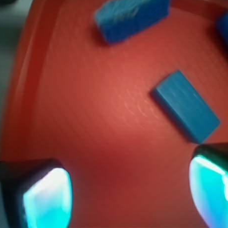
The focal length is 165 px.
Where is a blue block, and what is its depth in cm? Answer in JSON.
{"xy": [186, 105], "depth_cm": 13.9}
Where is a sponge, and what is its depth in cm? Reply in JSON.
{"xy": [132, 14], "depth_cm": 13.0}
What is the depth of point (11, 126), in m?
0.119
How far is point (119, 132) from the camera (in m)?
0.145
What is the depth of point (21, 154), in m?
0.129
